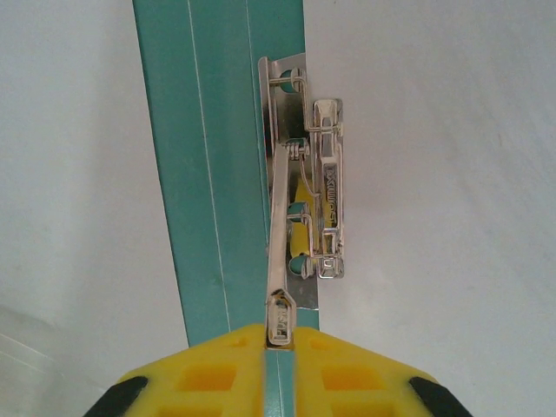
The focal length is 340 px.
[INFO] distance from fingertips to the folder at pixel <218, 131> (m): 0.08
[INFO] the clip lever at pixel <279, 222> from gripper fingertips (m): 0.03
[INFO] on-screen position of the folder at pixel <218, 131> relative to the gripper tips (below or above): above
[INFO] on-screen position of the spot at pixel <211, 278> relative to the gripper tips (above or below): above
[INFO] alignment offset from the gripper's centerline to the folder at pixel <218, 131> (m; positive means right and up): [-0.02, 0.05]
